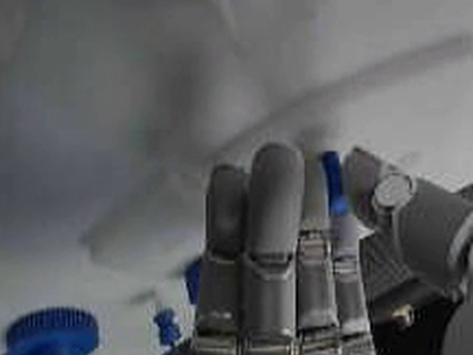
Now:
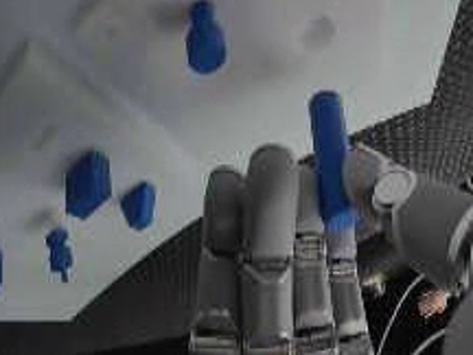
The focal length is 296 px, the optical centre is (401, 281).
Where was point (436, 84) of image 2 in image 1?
out of view
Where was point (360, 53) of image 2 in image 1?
[437, 152]
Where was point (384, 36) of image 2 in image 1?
[457, 137]
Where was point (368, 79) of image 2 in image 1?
[439, 167]
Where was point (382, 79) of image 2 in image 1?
[448, 166]
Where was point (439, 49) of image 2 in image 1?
out of view
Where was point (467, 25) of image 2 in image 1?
out of view
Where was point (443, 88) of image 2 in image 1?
out of view
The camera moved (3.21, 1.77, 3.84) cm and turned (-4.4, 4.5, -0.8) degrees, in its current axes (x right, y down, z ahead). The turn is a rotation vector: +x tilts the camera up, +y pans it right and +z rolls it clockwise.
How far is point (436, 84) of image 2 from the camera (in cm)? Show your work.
Match in image 1: out of view, so can't triangulate
Depth by eye ≈ 21.1 cm
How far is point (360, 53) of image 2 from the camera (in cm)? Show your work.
Match in image 1: (437, 152)
Lens distortion: too large to triangulate
Depth by eye ≈ 14.1 cm
